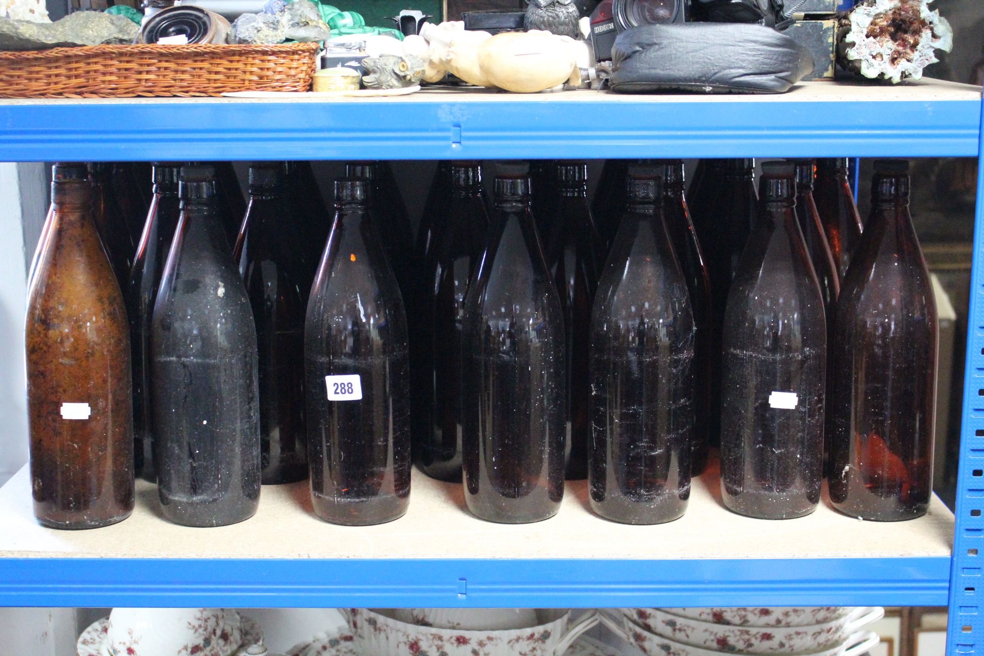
Question: What's the z-distance of the dark glass bottle @ x=78, y=371 from the camera?
Answer: 1.2 m.

Question: What's the z-distance of point x=102, y=525 from the camera?
Answer: 1.3 m.

Question: What's the z-distance of point x=530, y=129 from the camera?
Answer: 1.1 m.

Question: What's the z-distance of point x=942, y=201 from the camera?
Answer: 1.7 m.

Question: What's the z-distance of point x=639, y=132 from the camera?
Answer: 1.1 m.

